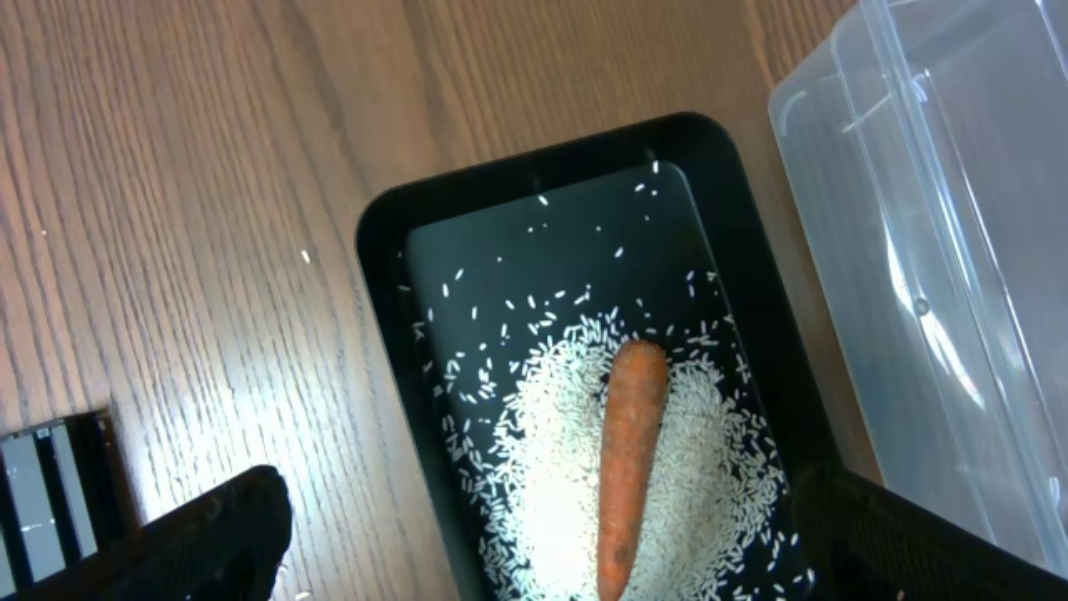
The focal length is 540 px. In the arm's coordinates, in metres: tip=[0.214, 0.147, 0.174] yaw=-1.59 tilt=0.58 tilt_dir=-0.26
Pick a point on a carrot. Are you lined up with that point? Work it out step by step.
Carrot: pixel (639, 368)
Going straight down, the gripper lands at: (479, 407)
Offset right in the picture ≈ 0.075 m
Offset up in the picture ≈ 0.020 m
Picture right, in the arm's axes = (cos(yaw), sin(yaw)) = (cos(-1.59), sin(-1.59)) = (-0.019, -1.000)
Picture up, in the arm's axes = (-sin(yaw), cos(yaw)) = (1.000, -0.019)
Move = offset right × picture right + offset up × picture up = 0.075 × (-0.019, -1.000) + 0.020 × (1.000, -0.019) = (0.019, -0.075) m
Target = tip + move = (0.214, 0.147) + (0.019, -0.075) = (0.233, 0.072) m
Distance to move = √(0.019² + (-0.075)²) = 0.077 m
Lined up (within 0.02 m)? 0.077 ≥ 0.02, so no
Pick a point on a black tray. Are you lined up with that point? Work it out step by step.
Black tray: pixel (464, 217)
Going straight down, the gripper lands at: (479, 407)
Offset right in the picture ≈ -0.010 m
Offset up in the picture ≈ 0.097 m
Picture right, in the arm's axes = (cos(yaw), sin(yaw)) = (cos(-1.59), sin(-1.59)) = (-0.019, -1.000)
Picture up, in the arm's axes = (-sin(yaw), cos(yaw)) = (1.000, -0.019)
Move = offset right × picture right + offset up × picture up = -0.010 × (-0.019, -1.000) + 0.097 × (1.000, -0.019) = (0.097, 0.008) m
Target = tip + move = (0.214, 0.147) + (0.097, 0.008) = (0.311, 0.155) m
Distance to move = √(0.097² + 0.008²) = 0.097 m
Lined up (within 0.02 m)? 0.097 ≥ 0.02, so no
